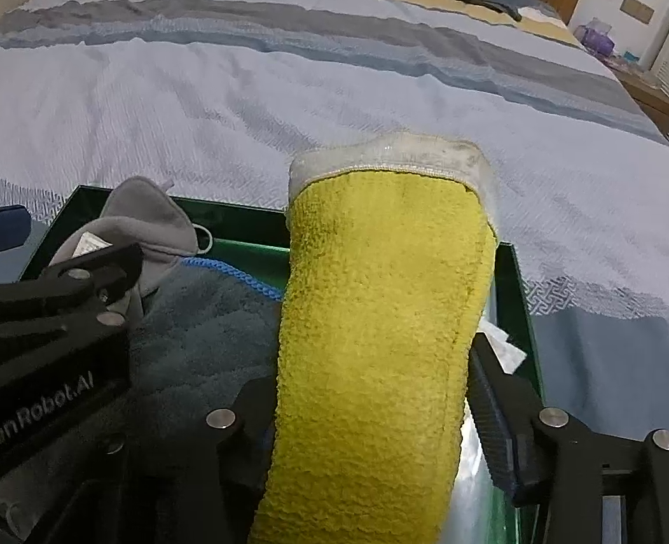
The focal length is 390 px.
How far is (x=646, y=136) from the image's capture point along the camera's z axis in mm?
454

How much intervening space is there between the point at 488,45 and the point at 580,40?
89.2 centimetres

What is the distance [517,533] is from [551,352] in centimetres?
11.8

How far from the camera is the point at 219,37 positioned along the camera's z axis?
1.588ft

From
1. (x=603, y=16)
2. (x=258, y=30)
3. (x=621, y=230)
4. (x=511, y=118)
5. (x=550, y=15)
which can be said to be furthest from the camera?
(x=603, y=16)

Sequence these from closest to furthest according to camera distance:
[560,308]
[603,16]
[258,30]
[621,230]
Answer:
1. [560,308]
2. [621,230]
3. [258,30]
4. [603,16]

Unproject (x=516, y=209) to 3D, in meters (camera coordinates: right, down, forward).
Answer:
(0.155, -0.052, 0.308)

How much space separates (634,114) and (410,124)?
48.2 cm

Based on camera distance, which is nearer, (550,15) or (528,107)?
(528,107)

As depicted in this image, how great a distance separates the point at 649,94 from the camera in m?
0.884

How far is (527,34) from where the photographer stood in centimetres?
69.8

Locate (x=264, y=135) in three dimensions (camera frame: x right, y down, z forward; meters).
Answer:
(-0.066, -0.122, 0.340)

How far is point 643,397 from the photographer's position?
0.199 m

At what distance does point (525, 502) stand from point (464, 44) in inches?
27.12

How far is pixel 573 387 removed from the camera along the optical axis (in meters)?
0.205

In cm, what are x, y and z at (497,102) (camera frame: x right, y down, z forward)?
(20.4, -21.6, 43.7)

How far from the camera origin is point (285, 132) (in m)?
0.345

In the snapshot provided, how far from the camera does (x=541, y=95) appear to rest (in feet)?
1.561

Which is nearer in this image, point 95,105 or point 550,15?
point 95,105

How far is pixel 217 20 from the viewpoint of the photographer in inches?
20.97

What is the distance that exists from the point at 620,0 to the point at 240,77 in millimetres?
1522

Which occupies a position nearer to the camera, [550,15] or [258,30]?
[258,30]
